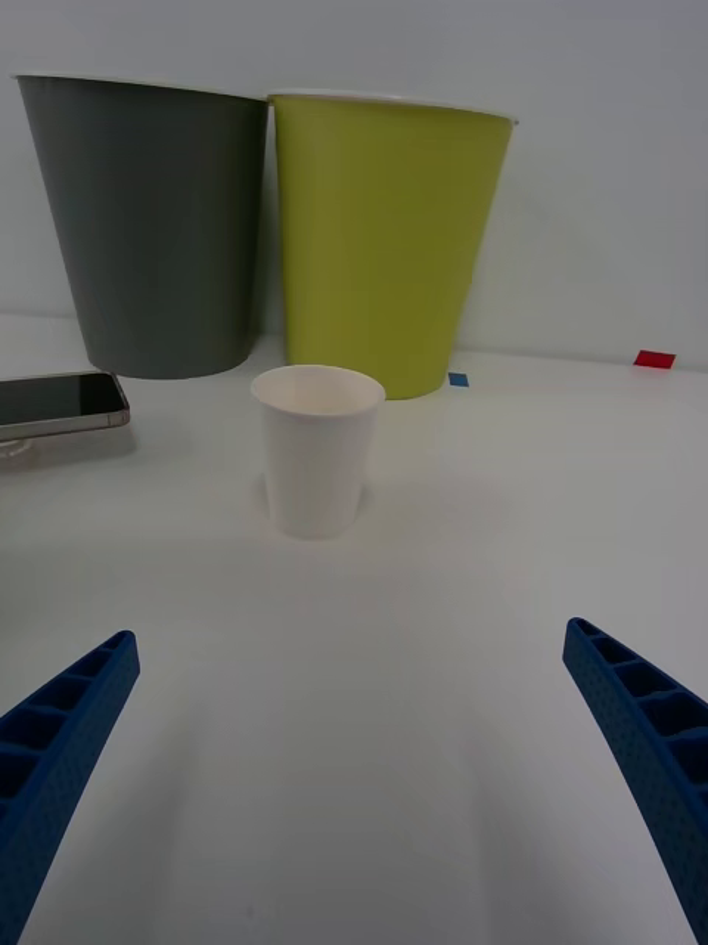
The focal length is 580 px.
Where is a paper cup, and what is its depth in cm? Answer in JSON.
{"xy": [317, 446], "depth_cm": 29.0}
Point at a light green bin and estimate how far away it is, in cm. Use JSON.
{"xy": [382, 238], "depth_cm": 44.5}
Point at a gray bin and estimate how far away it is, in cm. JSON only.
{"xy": [154, 222], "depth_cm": 45.3}
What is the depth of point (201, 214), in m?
0.463
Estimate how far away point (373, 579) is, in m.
0.307
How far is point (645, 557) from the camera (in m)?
0.342
